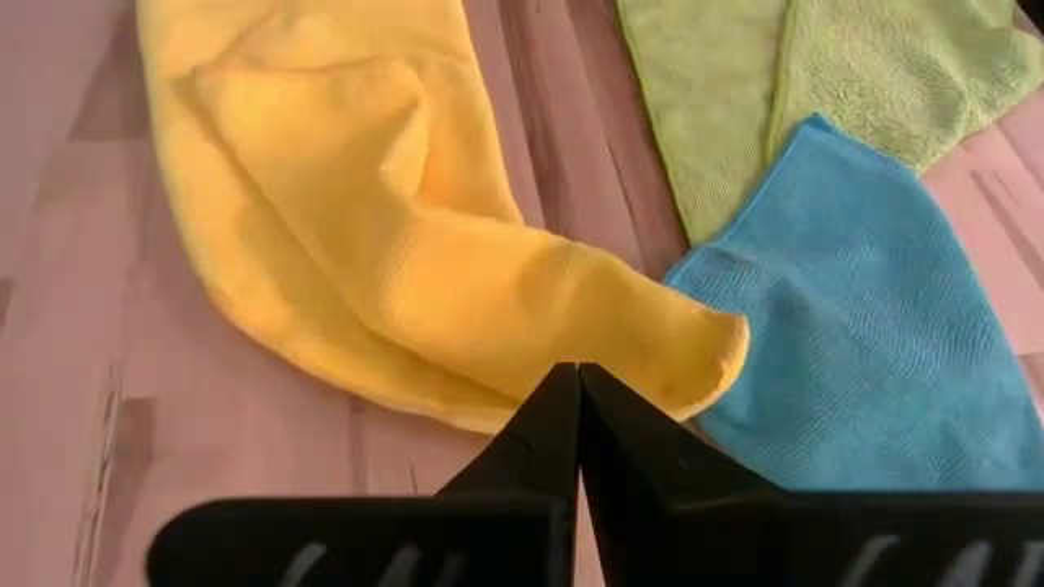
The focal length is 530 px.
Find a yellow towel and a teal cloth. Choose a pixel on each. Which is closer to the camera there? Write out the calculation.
Yellow towel: at (371, 261), depth ≈ 20.2 cm
Teal cloth: at (875, 401), depth ≈ 22.3 cm
Compare the depths: 20.2 < 22.3
Closer: yellow towel
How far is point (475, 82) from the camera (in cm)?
26.0
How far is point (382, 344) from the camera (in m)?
0.210
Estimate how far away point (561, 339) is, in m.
0.194
